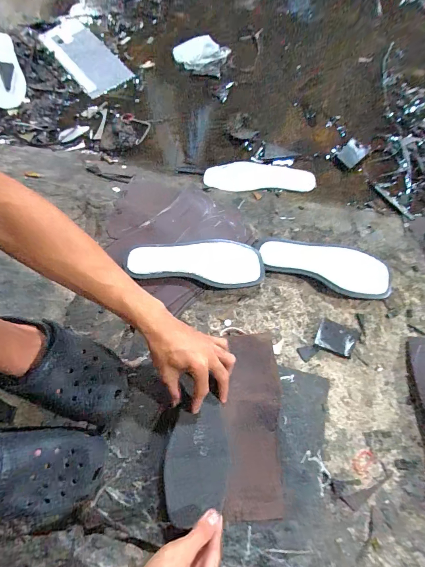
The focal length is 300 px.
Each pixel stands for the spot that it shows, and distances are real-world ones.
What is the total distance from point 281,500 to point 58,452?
1.042 ft

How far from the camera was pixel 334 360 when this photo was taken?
506mm

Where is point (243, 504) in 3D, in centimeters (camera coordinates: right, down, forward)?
(4.4, 30.9, 41.7)

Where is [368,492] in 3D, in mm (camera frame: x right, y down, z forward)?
(230, 307, 439)

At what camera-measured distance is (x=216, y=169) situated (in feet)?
2.233

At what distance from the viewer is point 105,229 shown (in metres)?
0.594

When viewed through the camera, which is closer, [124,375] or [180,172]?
[124,375]

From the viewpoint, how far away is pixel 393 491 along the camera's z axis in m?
0.440

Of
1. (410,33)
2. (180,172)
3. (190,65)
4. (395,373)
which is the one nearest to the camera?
(395,373)

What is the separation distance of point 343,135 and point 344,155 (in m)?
0.076

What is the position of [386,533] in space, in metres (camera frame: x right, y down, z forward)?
(0.245, 0.352, 0.421)

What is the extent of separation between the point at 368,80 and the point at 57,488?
105.9 cm

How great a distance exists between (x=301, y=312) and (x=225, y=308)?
0.136m

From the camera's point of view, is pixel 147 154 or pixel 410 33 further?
pixel 410 33

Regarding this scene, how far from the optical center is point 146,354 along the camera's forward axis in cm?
49.4

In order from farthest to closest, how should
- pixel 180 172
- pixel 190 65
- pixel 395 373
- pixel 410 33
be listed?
pixel 410 33 → pixel 190 65 → pixel 180 172 → pixel 395 373

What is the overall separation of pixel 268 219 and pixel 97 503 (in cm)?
54.6

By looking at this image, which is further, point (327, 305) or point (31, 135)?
point (31, 135)

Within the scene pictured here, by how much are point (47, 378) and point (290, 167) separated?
63.4 cm

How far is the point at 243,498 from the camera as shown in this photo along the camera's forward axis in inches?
16.55

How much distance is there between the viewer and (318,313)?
531 millimetres

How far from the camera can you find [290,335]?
1.698 feet

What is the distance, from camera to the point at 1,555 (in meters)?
0.406
